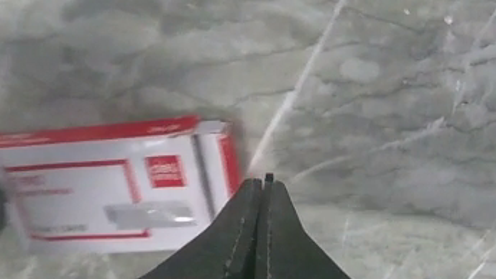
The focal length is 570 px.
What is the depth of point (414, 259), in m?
0.173
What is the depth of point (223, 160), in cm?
15.5
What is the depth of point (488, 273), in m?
0.171
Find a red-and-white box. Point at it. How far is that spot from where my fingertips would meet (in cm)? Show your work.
Where the fingertips would meet: at (263, 194), depth: about 14.9 cm
Red-and-white box: at (137, 184), depth: about 16.2 cm
Ahead = object depth - fingertip depth = 16.2 - 14.9 = 1.3 cm
Right of the fingertips: about -3.7 cm
Down from the fingertips: about -0.1 cm
Distance = sqrt(ahead^2 + right^2 + down^2) = sqrt(1.3^2 + (-3.7)^2 + (-0.1)^2) = 3.9 cm
